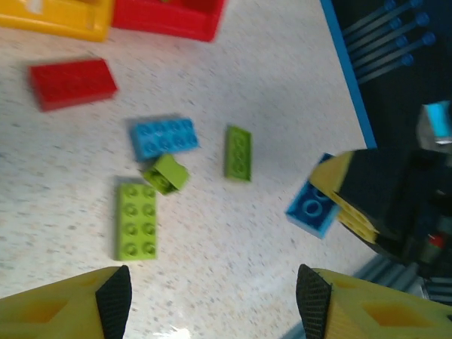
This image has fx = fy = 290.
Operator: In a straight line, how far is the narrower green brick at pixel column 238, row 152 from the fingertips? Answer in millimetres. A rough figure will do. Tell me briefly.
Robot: Looks like 263 mm.
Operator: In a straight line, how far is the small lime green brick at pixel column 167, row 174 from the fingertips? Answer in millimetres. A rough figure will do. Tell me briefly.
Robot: Looks like 174 mm.
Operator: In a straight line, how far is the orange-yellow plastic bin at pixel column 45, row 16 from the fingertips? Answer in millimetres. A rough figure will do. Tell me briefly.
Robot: Looks like 237 mm.
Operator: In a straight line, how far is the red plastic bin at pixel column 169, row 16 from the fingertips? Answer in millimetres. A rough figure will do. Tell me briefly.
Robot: Looks like 275 mm.
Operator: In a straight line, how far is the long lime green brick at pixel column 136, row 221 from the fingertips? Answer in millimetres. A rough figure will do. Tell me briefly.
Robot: Looks like 166 mm.
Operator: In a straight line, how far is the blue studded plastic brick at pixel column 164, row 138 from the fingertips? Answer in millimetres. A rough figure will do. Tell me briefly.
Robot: Looks like 202 mm.
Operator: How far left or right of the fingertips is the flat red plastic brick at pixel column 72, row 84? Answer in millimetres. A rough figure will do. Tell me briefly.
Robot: Approximately 118 mm left.
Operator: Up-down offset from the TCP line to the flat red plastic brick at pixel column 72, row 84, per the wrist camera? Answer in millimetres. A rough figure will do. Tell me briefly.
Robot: 30 mm up.
